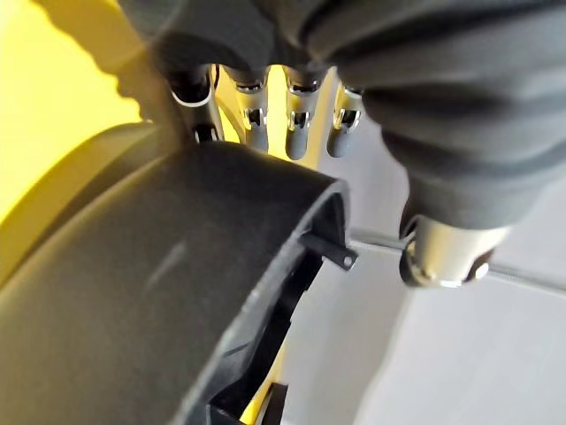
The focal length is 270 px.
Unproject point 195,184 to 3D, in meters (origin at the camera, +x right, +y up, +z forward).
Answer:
(-0.028, 0.010, 0.079)

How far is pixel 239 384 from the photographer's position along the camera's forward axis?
0.203m

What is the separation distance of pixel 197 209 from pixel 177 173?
1.6 centimetres

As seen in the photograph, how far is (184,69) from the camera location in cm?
8.3

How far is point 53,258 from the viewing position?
6.8 cm

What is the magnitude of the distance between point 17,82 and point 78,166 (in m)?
0.024

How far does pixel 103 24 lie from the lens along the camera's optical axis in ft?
0.251

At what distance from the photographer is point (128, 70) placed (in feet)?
0.280

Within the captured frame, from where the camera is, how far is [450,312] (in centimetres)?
69.0

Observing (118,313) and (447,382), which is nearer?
(118,313)

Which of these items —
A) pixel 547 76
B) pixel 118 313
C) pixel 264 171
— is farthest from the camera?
pixel 264 171

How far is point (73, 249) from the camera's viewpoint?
0.069 metres

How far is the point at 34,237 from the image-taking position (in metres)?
0.075

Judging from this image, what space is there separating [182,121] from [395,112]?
8.5 cm

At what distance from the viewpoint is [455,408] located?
772 mm

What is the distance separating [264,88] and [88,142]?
7.8cm

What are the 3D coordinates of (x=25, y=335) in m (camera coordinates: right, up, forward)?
(-0.062, -0.027, 0.061)

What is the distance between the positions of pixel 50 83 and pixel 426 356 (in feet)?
2.982

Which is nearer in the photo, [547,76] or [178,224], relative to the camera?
[547,76]

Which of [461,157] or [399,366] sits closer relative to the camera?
[461,157]

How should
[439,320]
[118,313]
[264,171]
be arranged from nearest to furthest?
1. [118,313]
2. [264,171]
3. [439,320]

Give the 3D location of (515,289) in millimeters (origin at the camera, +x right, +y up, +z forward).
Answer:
(541, -168, 639)

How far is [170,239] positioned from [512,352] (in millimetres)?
929
